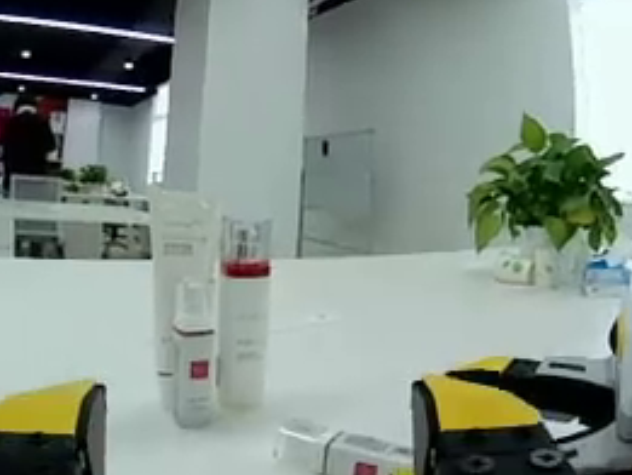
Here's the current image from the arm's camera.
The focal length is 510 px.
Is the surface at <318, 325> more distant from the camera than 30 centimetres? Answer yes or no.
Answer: yes
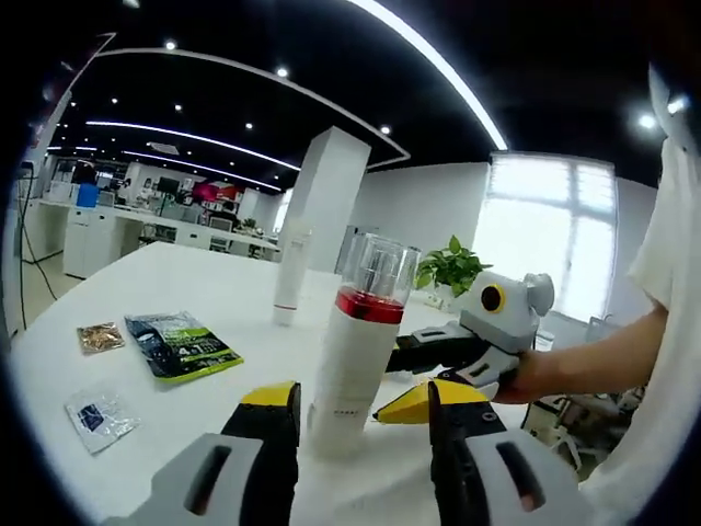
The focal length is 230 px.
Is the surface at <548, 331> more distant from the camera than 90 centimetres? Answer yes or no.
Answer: yes
